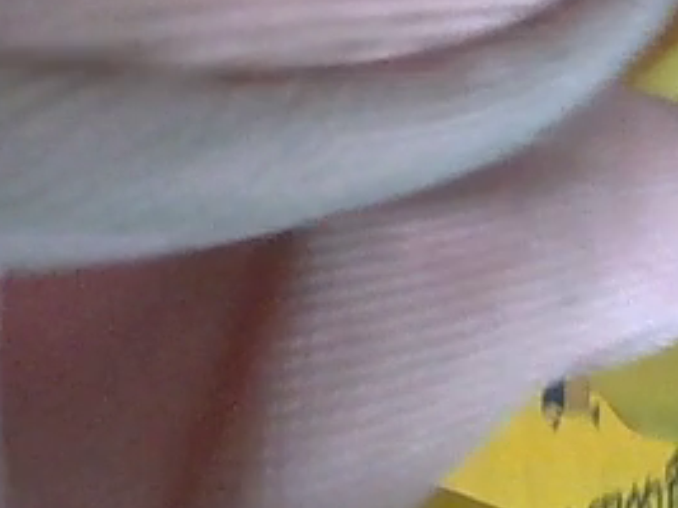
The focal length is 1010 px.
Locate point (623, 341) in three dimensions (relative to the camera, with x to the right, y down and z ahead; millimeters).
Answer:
(20, 6, 77)

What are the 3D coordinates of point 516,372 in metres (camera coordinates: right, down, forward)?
(0.011, 0.008, 0.070)

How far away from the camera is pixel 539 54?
0.239ft

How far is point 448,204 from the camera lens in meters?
0.070

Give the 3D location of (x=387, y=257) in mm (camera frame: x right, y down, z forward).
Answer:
(3, 0, 67)

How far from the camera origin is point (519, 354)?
70mm

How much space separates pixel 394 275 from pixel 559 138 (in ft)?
0.065

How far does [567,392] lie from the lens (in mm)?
241

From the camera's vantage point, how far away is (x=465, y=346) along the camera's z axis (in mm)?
68

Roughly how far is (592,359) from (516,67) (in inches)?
0.85

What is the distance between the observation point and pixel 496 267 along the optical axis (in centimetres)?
6.9

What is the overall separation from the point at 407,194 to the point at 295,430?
18mm

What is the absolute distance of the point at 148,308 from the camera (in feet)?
0.218

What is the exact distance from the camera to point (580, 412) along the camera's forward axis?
242 mm

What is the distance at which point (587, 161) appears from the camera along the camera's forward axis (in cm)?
7.7
